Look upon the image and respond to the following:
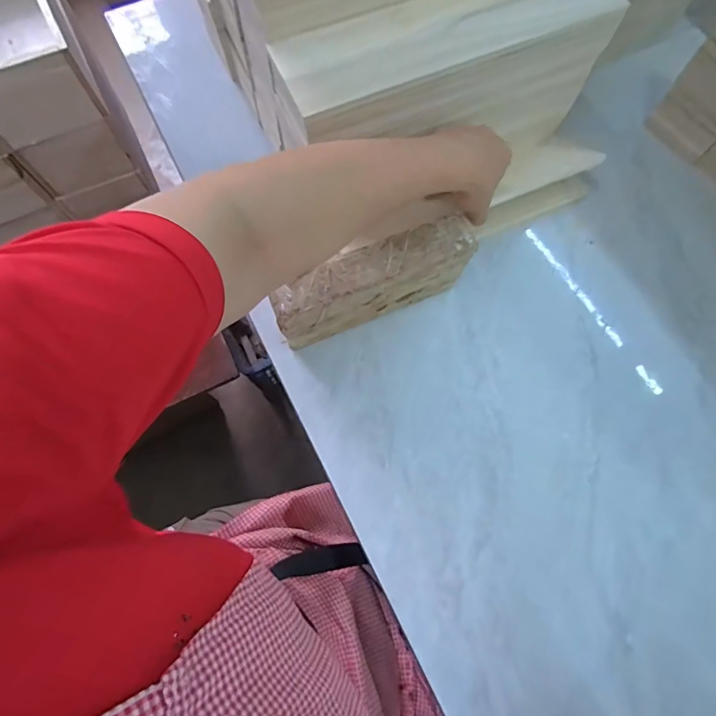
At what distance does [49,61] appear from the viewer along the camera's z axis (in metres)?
0.46

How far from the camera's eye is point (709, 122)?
53.3 centimetres

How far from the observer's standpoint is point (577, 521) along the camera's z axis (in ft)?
1.45

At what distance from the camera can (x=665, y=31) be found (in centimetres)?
64.3

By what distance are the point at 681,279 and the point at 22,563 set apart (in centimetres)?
66.2

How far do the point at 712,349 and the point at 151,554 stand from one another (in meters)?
0.60

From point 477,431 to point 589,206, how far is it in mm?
334

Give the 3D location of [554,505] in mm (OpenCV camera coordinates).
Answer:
(206, 154, 444)

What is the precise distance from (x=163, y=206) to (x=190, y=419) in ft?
3.17

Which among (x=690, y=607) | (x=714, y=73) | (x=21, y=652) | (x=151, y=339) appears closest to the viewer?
(x=21, y=652)

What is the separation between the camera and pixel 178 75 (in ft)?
1.98

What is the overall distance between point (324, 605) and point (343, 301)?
1.004 feet

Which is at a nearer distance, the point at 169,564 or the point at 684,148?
the point at 169,564

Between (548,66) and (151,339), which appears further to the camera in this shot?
(548,66)

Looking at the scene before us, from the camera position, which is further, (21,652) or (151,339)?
(151,339)

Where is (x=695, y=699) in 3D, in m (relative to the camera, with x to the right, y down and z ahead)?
(0.316, 0.320, 0.398)

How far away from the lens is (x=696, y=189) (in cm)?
56.0

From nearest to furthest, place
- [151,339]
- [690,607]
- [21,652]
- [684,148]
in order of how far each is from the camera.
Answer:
[21,652] < [151,339] < [690,607] < [684,148]

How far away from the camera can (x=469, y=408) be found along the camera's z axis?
473 mm

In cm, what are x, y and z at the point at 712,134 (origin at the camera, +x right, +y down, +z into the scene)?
(44.8, -28.3, 53.8)

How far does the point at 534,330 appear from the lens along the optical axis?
0.50m

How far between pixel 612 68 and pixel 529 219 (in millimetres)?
301

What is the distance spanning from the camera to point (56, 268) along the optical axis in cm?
16.0
